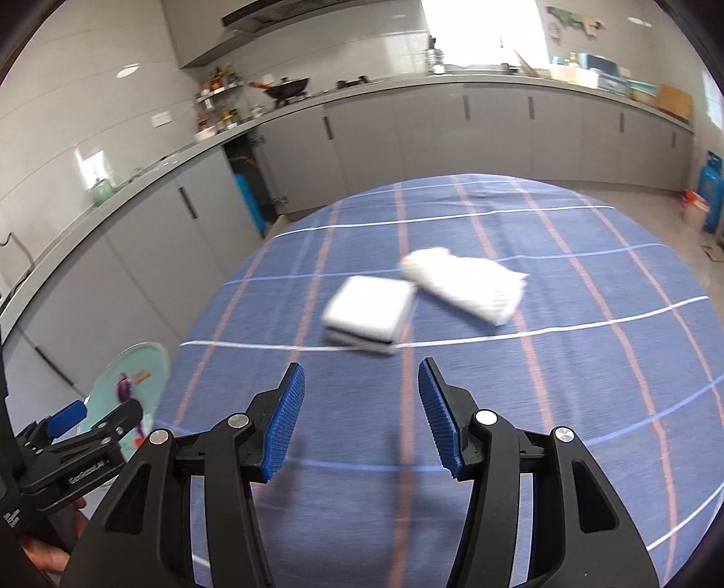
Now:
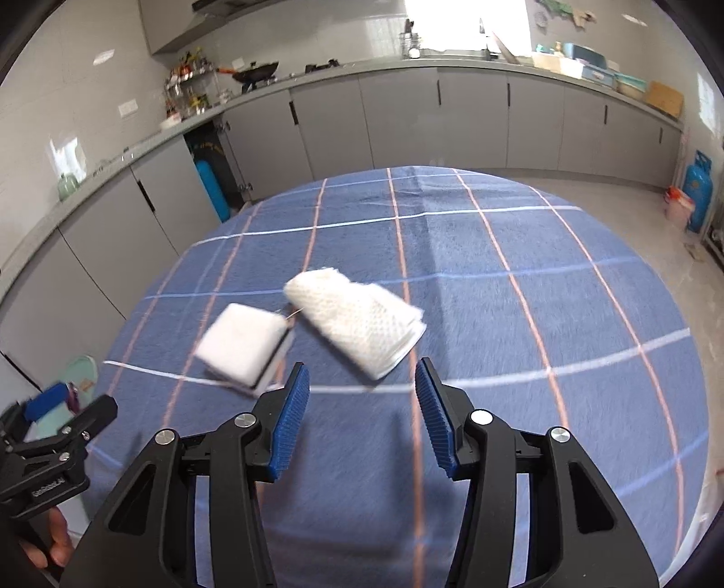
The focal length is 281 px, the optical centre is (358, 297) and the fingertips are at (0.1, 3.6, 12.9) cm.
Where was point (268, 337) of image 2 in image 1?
[404, 300]
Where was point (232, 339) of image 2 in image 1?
[367, 302]
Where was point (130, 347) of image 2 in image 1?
[220, 326]
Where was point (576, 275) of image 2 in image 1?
[618, 256]
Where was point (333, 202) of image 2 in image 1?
[412, 202]
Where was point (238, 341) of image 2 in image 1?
[375, 304]
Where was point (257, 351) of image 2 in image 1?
[397, 311]
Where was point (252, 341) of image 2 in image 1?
[391, 303]
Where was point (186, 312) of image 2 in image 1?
[286, 291]
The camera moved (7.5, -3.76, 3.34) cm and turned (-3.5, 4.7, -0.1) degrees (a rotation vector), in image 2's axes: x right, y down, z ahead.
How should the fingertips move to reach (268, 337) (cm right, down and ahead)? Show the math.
Match in image 1: (404, 300)
Lens distortion: small
Corrected for the turn = (404, 300) rotated by (3.5, -4.7, 0.1) degrees = (381, 283)
Disparity in x = 381 - 268 = 113 px
Pixels from centre = 381 - 358 = 23 px
Depth = (focal length · move right - pixels from centre · move ahead) / disparity = (281 · 7.5 - 23 · 3.34) / 113 = (2107.5 - 76.82) / 113 = 2030.68 / 113 = 18.0 cm
Right of the camera ≈ -6.0 cm
Down from the camera ≈ 2.7 cm
Offset = (right, down, depth) - fingertips = (-6.0, 2.7, 18.0) - (0.1, 3.6, 12.9) = (-6.1, -0.9, 5.1) cm
Between the fingers? no
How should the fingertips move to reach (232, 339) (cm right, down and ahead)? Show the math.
Match in image 1: (367, 302)
Lens distortion: too large to triangulate
Estimated depth ≈ 17.7 cm
Right of the camera ≈ -8.6 cm
Down from the camera ≈ 2.9 cm
Offset = (right, down, depth) - fingertips = (-8.6, 2.9, 17.7) - (0.1, 3.6, 12.9) = (-8.7, -0.7, 4.8) cm
Between the fingers? no
